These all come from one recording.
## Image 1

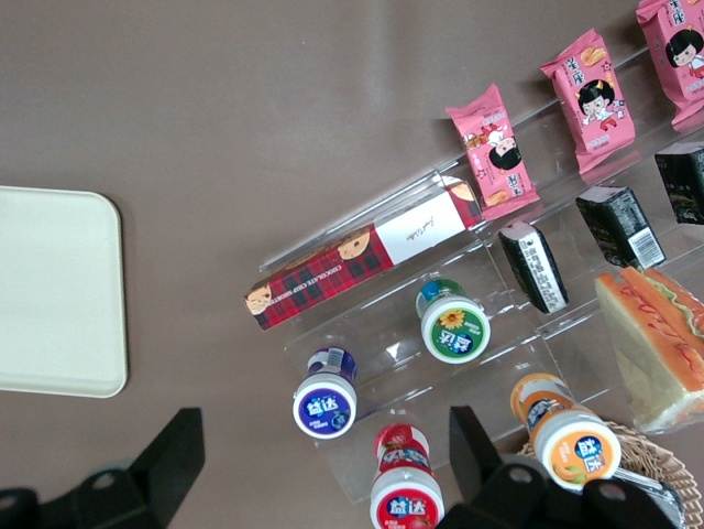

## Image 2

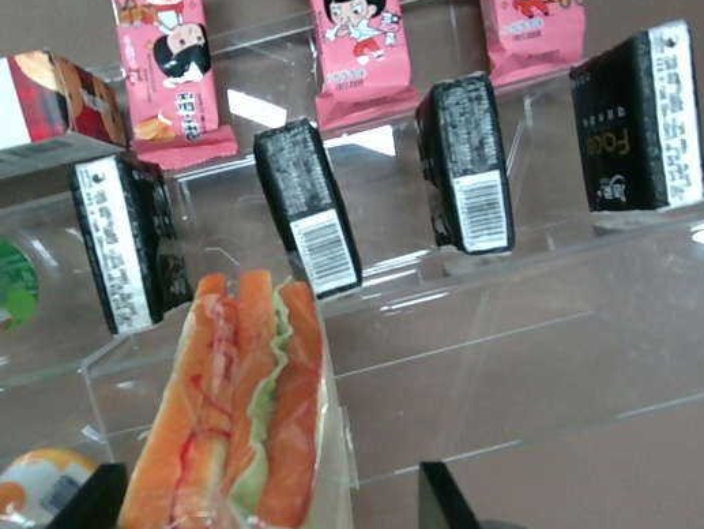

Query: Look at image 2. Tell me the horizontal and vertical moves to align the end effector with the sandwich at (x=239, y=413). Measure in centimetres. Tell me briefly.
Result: Just 1.0 cm left and 1.9 cm up.
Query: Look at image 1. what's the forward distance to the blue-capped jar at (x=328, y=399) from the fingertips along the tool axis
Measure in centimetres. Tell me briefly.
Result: About 19.6 cm along the axis.
